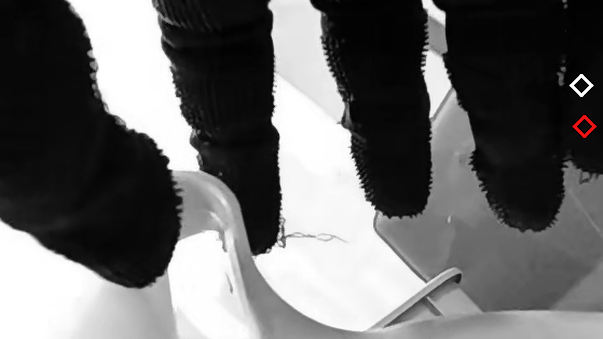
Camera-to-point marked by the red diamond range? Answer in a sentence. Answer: As far as I can tell, the point marked by the red diamond is 10.3 cm from the camera.
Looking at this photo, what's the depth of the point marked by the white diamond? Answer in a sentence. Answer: The camera sees the point marked by the white diamond at a depth of 10.1 cm.
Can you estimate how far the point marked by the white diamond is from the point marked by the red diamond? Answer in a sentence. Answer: The distance of the point marked by the red diamond from the point marked by the white diamond is about 0.7 cm.
